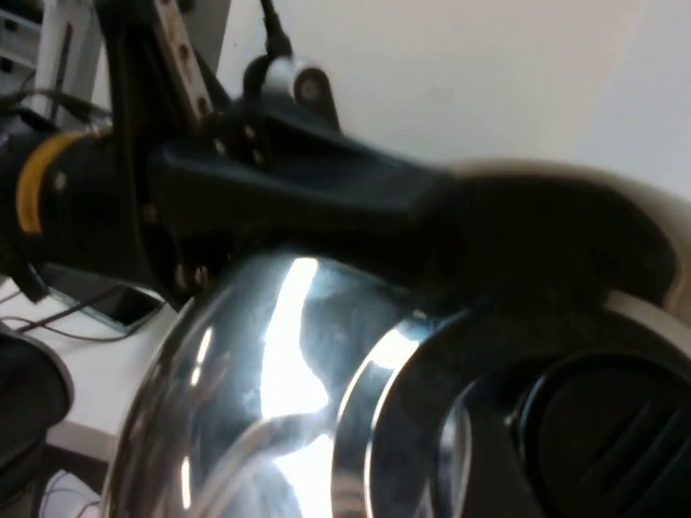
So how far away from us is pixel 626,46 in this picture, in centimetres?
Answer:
54.0 cm.
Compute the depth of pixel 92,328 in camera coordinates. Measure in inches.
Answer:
27.1 in.
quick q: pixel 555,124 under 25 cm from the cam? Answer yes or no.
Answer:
No.
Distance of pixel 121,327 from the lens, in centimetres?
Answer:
69.2 cm.
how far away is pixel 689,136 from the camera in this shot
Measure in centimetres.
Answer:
54.4 cm.
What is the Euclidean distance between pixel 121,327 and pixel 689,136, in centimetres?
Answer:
56.5 cm.
